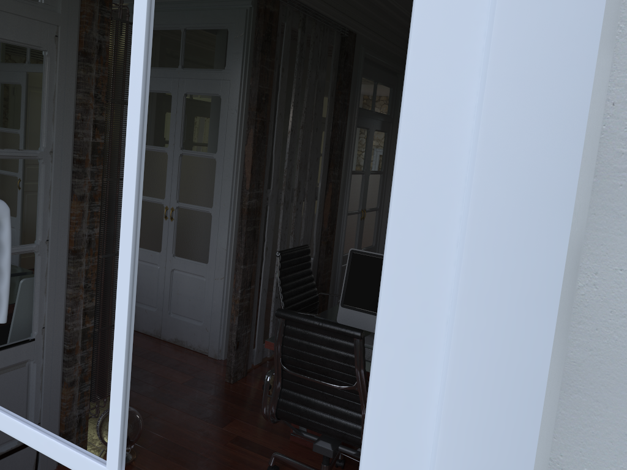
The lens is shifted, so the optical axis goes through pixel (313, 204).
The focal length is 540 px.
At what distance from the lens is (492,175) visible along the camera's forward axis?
327mm

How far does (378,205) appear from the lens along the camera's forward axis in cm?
609

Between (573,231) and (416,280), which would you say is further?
(416,280)

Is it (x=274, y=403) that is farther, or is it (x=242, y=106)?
(x=242, y=106)

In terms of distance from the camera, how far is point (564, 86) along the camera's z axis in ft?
1.00

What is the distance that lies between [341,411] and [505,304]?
7.51ft

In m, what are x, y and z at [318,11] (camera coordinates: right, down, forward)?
(0.04, -1.49, 4.18)

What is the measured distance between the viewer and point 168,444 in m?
3.07

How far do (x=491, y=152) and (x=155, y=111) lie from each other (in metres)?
4.47

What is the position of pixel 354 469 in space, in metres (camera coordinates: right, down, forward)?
(0.23, 1.47, 3.02)

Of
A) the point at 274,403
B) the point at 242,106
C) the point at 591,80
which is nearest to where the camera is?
the point at 591,80

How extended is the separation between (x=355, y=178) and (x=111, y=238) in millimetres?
3036

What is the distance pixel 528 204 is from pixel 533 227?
14mm

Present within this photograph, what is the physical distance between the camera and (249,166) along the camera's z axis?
373 centimetres

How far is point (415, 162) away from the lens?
37 cm

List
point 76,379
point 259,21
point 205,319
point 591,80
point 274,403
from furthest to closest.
point 205,319
point 259,21
point 76,379
point 274,403
point 591,80

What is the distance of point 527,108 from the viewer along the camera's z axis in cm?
32

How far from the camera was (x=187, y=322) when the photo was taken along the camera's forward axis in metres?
4.43

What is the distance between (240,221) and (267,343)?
46.4 inches

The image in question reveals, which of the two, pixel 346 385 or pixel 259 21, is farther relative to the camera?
pixel 259 21

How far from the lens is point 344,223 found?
518 centimetres

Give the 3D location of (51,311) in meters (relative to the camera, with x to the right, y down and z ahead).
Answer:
(-1.26, 0.52, 2.61)

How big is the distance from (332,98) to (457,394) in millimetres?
4515
